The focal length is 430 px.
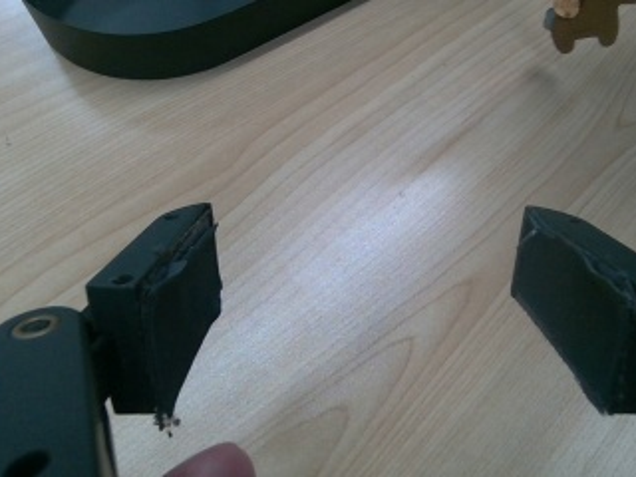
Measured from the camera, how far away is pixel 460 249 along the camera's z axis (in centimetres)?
20.1

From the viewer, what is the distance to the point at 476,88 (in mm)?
251

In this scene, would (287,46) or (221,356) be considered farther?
(287,46)

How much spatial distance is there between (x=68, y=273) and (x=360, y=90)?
0.578 ft

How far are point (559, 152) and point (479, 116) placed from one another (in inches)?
1.87

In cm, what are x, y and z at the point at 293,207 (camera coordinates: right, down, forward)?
(-1.2, -1.5, 21.0)

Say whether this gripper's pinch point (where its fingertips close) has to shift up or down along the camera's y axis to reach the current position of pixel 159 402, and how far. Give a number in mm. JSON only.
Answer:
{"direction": "down", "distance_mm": 34}

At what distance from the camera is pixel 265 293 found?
0.190 m

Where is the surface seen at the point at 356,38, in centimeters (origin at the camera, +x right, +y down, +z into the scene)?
(2.5, -12.5, 26.9)

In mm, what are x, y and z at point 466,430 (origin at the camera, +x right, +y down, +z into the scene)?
(58, 75, 164)

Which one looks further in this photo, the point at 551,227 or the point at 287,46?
the point at 287,46

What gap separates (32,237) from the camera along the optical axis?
0.660ft

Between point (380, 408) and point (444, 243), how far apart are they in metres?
0.081

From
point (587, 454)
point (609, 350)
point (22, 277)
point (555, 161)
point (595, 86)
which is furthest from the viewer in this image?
point (595, 86)

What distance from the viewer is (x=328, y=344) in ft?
0.590

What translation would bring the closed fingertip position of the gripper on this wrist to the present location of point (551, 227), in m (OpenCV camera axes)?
(0.039, 0.002, -0.018)

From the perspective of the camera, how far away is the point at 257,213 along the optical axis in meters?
0.209

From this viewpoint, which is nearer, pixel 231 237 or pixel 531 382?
pixel 531 382

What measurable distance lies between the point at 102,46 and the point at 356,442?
0.230 meters

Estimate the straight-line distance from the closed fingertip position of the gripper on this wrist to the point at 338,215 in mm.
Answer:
102

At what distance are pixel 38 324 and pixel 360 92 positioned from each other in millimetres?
211

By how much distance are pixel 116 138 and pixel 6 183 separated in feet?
0.177

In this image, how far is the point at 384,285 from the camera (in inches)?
7.57

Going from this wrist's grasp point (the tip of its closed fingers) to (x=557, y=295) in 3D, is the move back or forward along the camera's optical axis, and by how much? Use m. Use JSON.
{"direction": "back", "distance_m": 0.020}

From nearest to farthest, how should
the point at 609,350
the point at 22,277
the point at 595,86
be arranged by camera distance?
the point at 609,350
the point at 22,277
the point at 595,86

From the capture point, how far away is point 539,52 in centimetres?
26.8

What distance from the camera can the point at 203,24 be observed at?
0.765 ft
